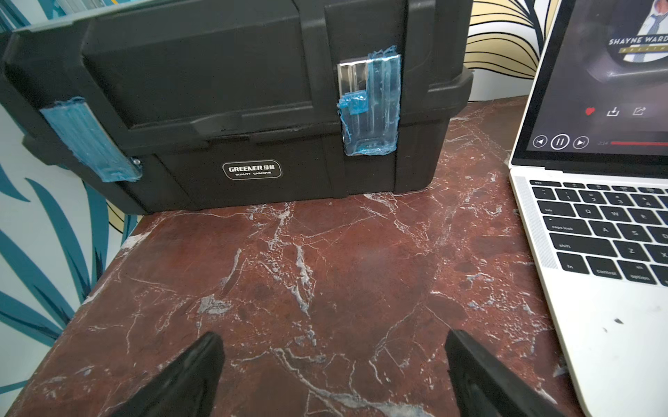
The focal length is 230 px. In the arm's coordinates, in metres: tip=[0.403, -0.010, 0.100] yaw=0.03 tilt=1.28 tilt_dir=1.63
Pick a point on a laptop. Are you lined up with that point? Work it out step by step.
Laptop: pixel (588, 164)
Where the gripper would land if lowered straight down: (347, 390)
Gap right in the picture ~ 0.258 m
Gap up in the picture ~ 0.166 m
Picture right, in the arm's axes = (cos(yaw), sin(yaw)) = (cos(0.03), sin(0.03)) = (1.000, 0.030)
Picture up, in the arm's axes = (-sin(yaw), cos(yaw)) = (-0.030, 1.000)
Move = gap right * picture right + gap up * picture up = 0.258 * (1.000, 0.030) + 0.166 * (-0.030, 1.000) = (0.253, 0.174) m
Goal = tip + move = (0.403, -0.010) + (0.253, 0.174) = (0.656, 0.164) m
Length of the move = sqrt(0.253**2 + 0.174**2) = 0.307 m
Lined up (within 0.02 m)? 0.307 >= 0.02, so no
